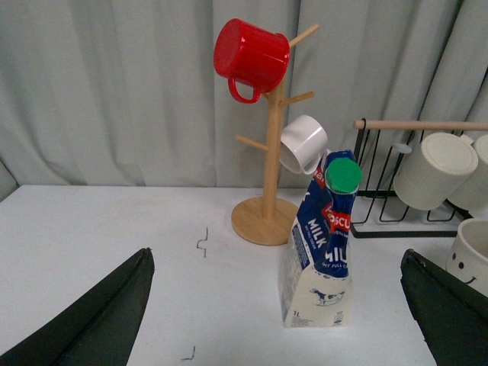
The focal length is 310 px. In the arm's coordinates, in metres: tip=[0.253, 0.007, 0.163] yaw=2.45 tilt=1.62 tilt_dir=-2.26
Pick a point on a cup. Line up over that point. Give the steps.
Cup: at (473, 256)
Going straight down, the gripper lands: below the picture
Offset right in the picture ≈ 0.262 m
Offset up in the picture ≈ 0.193 m
Picture right, in the arm's axes = (cos(yaw), sin(yaw)) = (cos(2.45), sin(2.45)) = (-0.770, 0.638)
Picture up, in the arm's axes = (-sin(yaw), cos(yaw)) = (-0.638, -0.770)
Move = offset right × picture right + offset up × picture up = 0.262 × (-0.770, 0.638) + 0.193 × (-0.638, -0.770) = (-0.325, 0.019) m
Goal = tip + move = (0.253, 0.007) + (-0.325, 0.019) = (-0.072, 0.026) m
Length of the move = √((-0.325)² + 0.019²) = 0.326 m
Lined up before the move (within 0.02 m)? 0.326 ≥ 0.02, so no
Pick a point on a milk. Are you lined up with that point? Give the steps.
Milk: at (324, 252)
Going straight down, the gripper lands: below the picture
Offset right in the picture ≈ 0.070 m
Offset up in the picture ≈ 0.144 m
Picture right, in the arm's axes = (cos(yaw), sin(yaw)) = (cos(2.45), sin(2.45)) = (-0.770, 0.638)
Picture up, in the arm's axes = (-sin(yaw), cos(yaw)) = (-0.638, -0.770)
Move = offset right × picture right + offset up × picture up = 0.070 × (-0.770, 0.638) + 0.144 × (-0.638, -0.770) = (-0.146, -0.066) m
Goal = tip + move = (0.253, 0.007) + (-0.146, -0.066) = (0.107, -0.059) m
Length of the move = √((-0.146)² + (-0.066)²) = 0.160 m
Lined up (within 0.02 m)? 0.160 ≥ 0.02, so no
